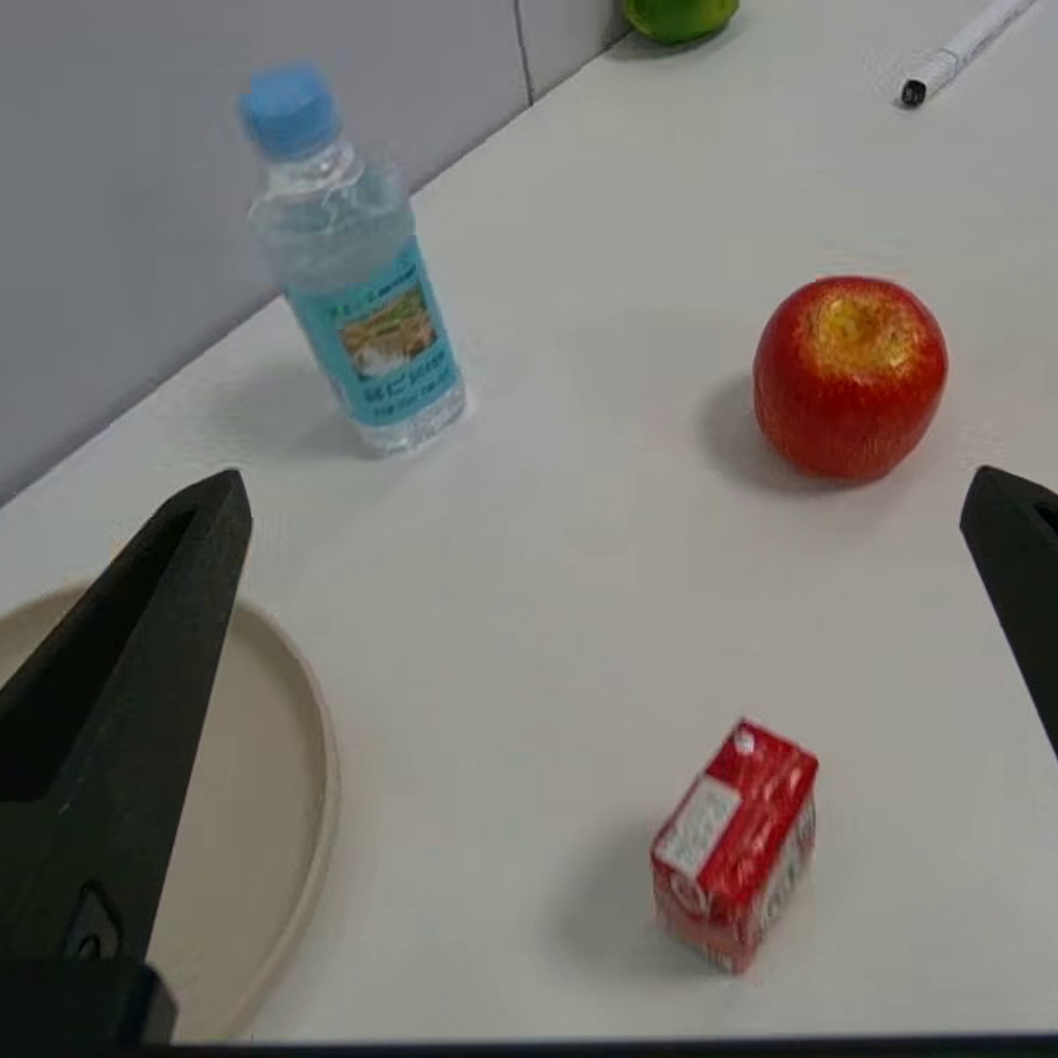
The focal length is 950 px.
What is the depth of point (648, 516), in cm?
41.3
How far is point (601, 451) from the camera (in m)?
0.438
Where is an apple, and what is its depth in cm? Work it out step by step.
Position in the image: (850, 350)
Edge pixels: (829, 476), (868, 278)
Apparent size = √((868 - 829)² + (476 - 278)²) = 202 px
True size ≈ 8.1 cm
Depth = focal length × true size / apparent size = 950 × 8.1 / 202 = 38.1 cm
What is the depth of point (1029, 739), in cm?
33.4
